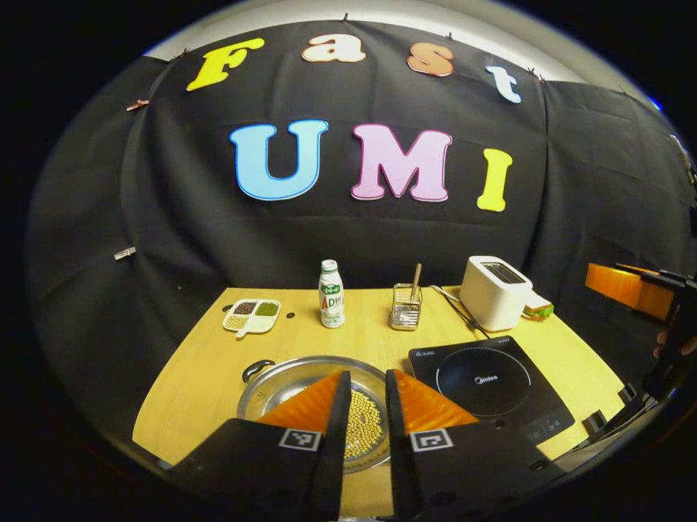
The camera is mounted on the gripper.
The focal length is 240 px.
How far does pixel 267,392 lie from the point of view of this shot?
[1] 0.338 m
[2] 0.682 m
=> 1
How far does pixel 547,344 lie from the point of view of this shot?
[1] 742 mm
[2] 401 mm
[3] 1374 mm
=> 2
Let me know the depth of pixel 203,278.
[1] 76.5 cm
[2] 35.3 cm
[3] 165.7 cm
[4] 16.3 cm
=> 1
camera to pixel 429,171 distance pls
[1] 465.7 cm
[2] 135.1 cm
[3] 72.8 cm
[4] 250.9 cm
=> 3
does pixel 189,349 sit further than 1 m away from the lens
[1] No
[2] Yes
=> 1
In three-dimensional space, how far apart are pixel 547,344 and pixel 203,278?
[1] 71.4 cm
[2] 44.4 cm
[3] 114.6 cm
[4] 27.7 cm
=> 3
